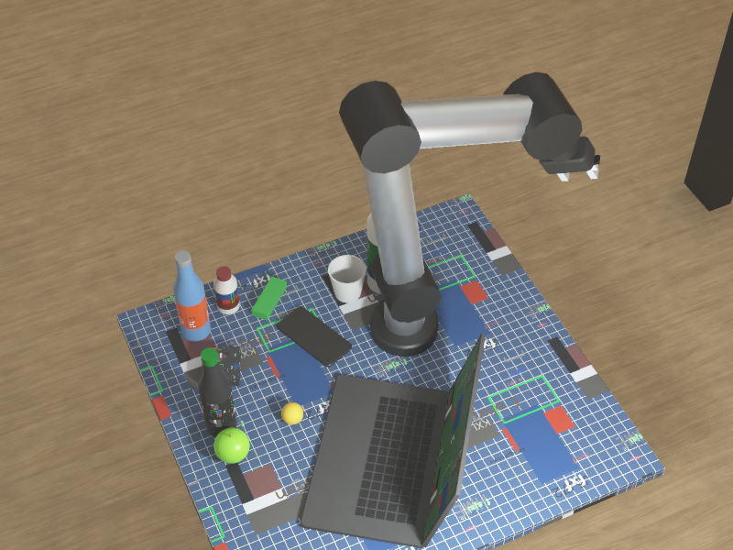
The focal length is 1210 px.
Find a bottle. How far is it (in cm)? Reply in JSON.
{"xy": [191, 300], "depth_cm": 236.2}
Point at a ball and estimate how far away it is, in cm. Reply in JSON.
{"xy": [292, 413], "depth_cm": 230.5}
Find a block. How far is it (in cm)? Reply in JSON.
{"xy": [269, 298], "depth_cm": 251.2}
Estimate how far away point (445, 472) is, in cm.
214.0
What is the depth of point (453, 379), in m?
2.401
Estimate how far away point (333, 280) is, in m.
2.469
